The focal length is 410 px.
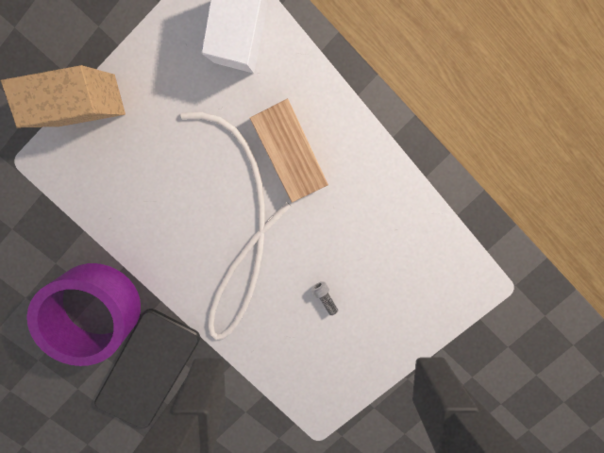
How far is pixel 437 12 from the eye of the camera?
1157mm

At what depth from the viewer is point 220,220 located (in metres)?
0.442

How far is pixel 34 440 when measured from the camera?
0.505m

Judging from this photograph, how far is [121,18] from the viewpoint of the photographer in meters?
0.391

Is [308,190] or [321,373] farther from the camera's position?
[321,373]

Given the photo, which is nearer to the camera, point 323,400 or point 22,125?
point 22,125

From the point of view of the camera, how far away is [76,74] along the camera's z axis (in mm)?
339

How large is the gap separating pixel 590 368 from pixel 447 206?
0.920 ft

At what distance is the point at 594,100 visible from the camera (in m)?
1.228

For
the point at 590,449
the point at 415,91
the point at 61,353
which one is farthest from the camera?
the point at 415,91

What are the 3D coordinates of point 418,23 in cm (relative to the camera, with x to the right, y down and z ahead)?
(33.0, -57.6, 116.2)

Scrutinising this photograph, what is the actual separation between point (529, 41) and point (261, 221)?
1.150 meters

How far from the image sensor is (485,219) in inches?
17.71

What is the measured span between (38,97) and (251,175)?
197 mm

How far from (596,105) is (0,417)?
156.8cm

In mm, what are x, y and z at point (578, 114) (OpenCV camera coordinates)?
(832, -337, 1237)

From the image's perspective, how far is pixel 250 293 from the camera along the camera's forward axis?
17.97 inches
